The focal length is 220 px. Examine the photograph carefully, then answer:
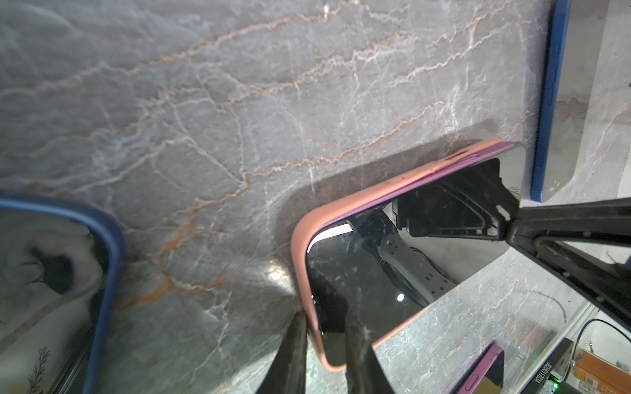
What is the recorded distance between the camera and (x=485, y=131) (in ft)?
0.458

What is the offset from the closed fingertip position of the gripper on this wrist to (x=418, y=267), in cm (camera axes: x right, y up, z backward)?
(5.0, 1.6, -1.9)

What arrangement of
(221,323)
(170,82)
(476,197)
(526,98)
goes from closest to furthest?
(170,82) → (221,323) → (476,197) → (526,98)

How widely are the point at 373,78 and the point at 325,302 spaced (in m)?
0.089

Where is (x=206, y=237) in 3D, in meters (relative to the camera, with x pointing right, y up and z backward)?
(-0.038, -0.013, -0.072)

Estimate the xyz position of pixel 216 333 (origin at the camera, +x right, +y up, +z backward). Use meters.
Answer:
(-0.039, -0.047, -0.080)

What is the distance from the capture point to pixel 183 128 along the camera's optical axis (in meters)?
0.064

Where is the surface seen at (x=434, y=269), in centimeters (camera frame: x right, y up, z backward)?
(6.1, -3.8, -12.0)

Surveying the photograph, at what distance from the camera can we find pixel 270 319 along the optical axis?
90mm

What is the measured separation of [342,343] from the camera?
0.096m

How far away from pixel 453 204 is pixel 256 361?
0.114m

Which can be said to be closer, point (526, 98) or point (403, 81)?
point (403, 81)

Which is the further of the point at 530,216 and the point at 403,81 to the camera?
the point at 530,216

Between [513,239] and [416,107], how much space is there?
0.105 m

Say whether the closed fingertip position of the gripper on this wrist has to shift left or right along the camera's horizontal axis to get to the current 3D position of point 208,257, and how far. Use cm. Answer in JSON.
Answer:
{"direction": "left", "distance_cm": 3.8}

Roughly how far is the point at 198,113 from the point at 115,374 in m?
0.078

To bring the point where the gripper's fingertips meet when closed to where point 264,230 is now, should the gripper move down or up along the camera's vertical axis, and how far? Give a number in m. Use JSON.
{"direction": "up", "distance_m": 0.038}

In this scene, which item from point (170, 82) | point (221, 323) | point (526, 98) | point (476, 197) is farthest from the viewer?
point (526, 98)

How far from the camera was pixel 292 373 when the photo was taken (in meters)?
0.062

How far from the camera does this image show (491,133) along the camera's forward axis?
0.469 ft

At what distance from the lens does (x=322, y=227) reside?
84 millimetres

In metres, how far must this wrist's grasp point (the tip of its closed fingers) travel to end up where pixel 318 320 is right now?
0.004

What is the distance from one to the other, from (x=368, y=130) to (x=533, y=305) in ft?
1.032

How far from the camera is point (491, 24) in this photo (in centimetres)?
12.2

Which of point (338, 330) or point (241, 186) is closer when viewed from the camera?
point (241, 186)

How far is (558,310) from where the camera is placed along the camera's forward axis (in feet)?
1.050
